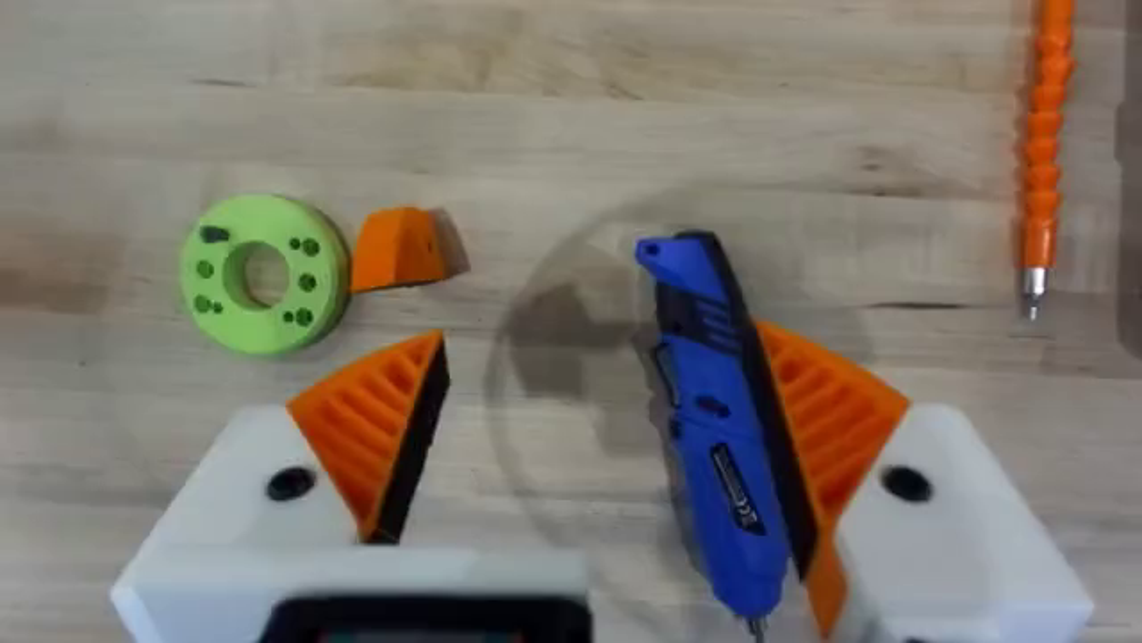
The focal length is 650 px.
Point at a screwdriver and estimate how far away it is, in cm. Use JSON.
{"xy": [716, 429], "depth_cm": 32.7}
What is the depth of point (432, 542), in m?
0.38
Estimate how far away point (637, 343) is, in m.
0.37
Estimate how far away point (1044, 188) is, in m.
0.34
